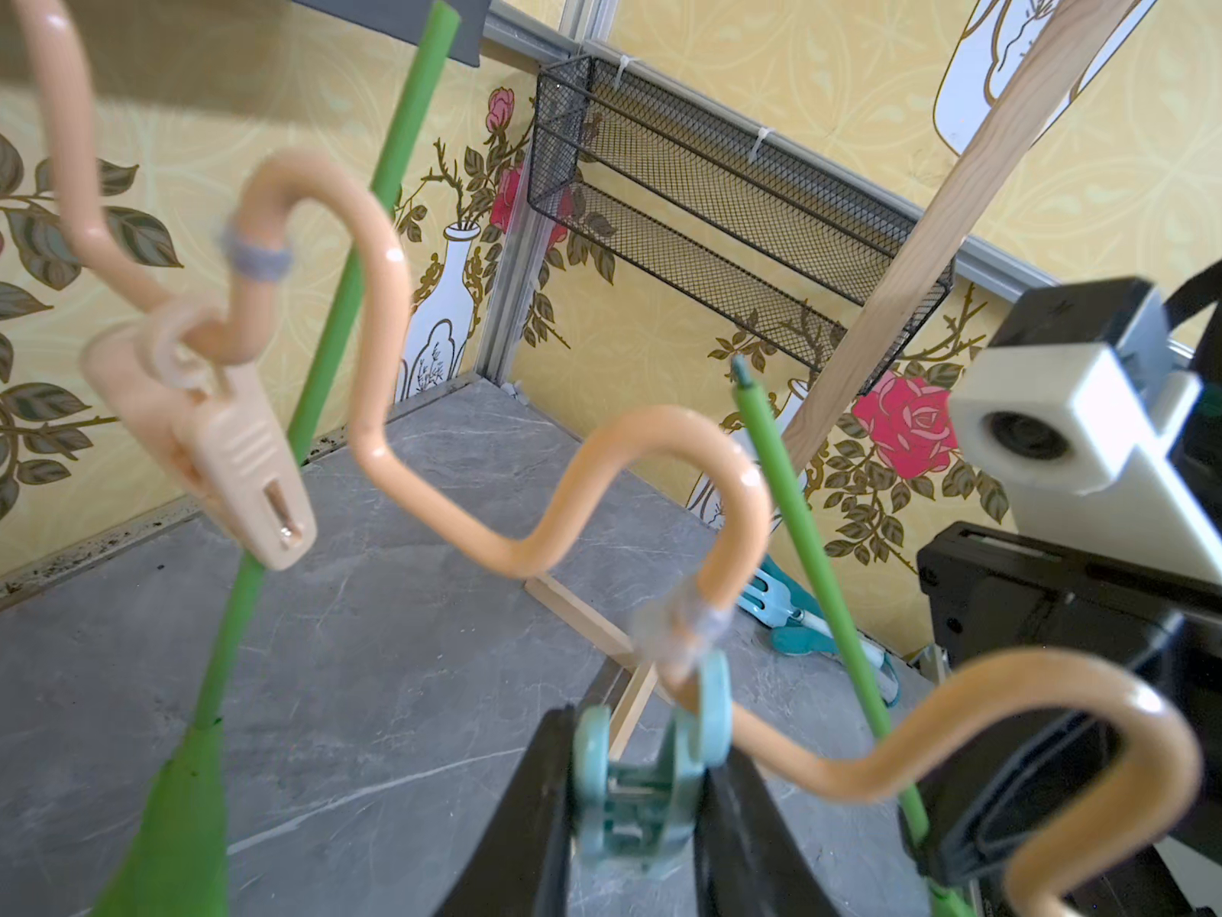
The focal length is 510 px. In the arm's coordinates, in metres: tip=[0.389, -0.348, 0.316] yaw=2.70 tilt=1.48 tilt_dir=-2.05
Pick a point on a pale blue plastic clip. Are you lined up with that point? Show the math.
Pale blue plastic clip: pixel (685, 742)
Spot straight below the gripper: (626, 734)
Offset right in the image: about 0.002 m
Offset up in the image: about -0.010 m
Image right, in the arm's axes = (cos(yaw), sin(yaw)) = (cos(2.70), sin(2.70)) = (-0.904, 0.427)
Image up, in the arm's axes = (-sin(yaw), cos(yaw)) = (-0.427, -0.904)
Move = offset right * image right + offset up * image up = 0.002 * (-0.904, 0.427) + (-0.010) * (-0.427, -0.904) = (0.002, 0.010) m
New position = tip + move = (0.389, -0.348) + (0.002, 0.010) = (0.391, -0.338) m
Distance to move = sqrt(0.002^2 + 0.010^2) = 0.010 m
Lined up (within 0.02 m)? 0.010 < 0.02, so yes
